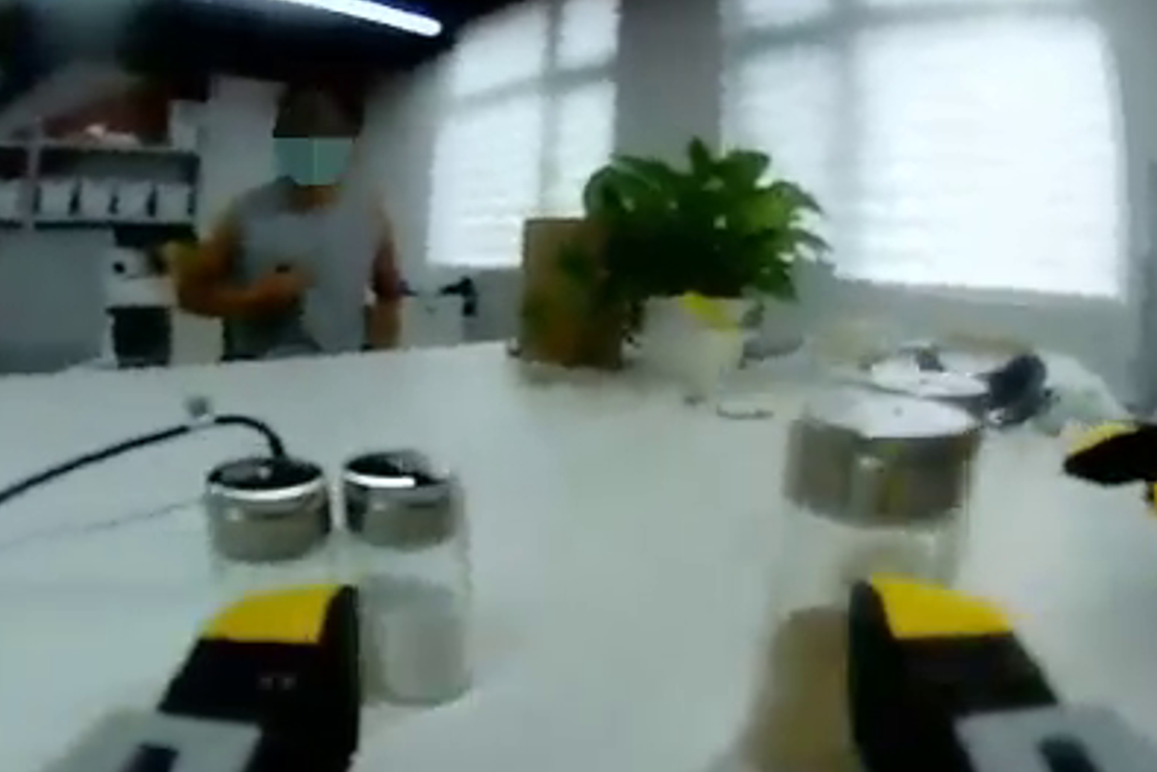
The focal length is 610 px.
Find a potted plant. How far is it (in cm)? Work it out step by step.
Position in the image: (703, 239)
Edge pixels: (622, 318), (762, 156)
Span in the image = √((762 - 622)² + (318 - 156)²) = 214 px
Actual span ≈ 32.8 cm
Depth = focal length · actual span / span in the image = 610 · 32.8 / 214 = 93.5 cm
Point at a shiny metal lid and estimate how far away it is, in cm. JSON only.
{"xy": [873, 459], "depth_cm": 13.9}
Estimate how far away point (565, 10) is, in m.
3.380
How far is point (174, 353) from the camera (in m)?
2.142
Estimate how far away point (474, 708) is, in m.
0.186
